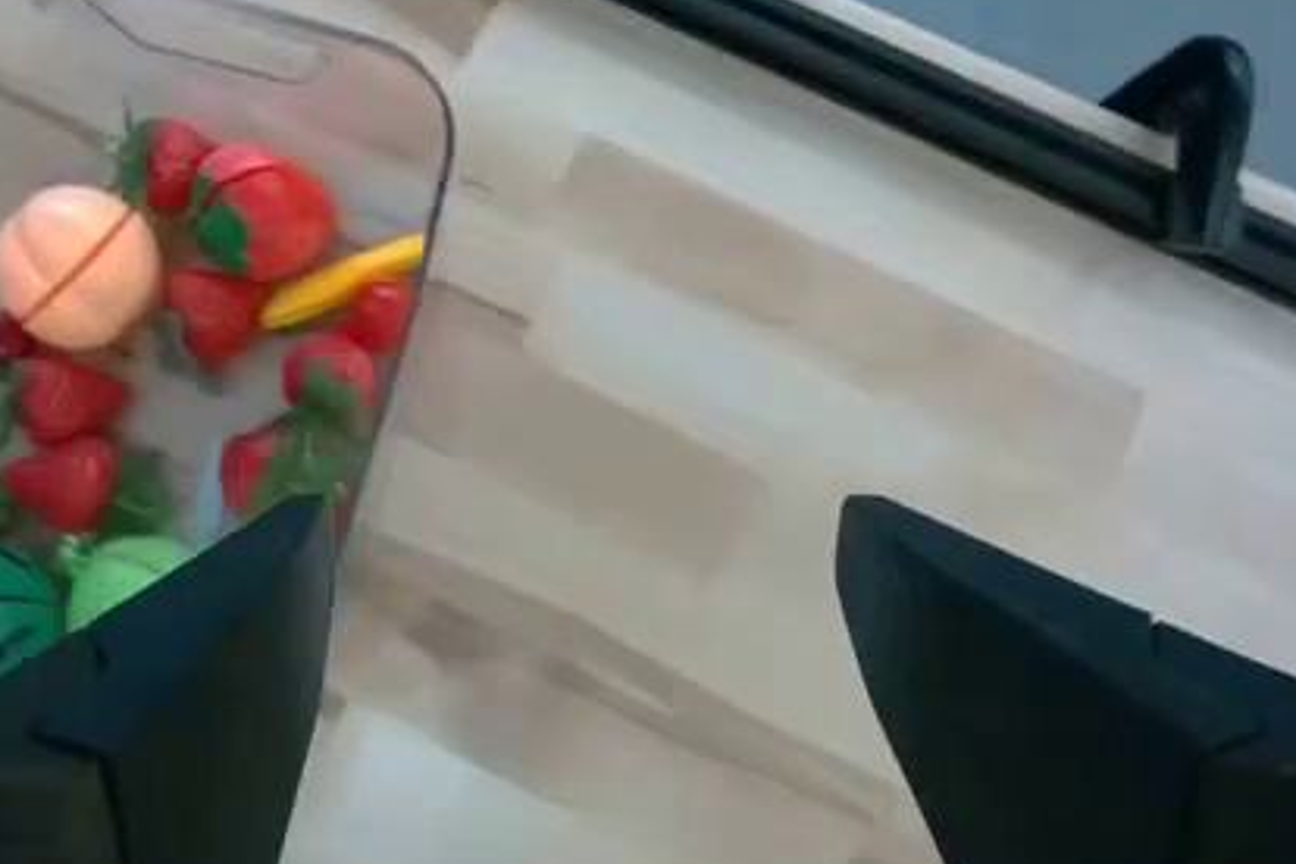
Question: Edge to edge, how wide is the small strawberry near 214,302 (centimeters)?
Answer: 3.0 cm

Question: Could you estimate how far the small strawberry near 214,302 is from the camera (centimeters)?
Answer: 33.9 cm

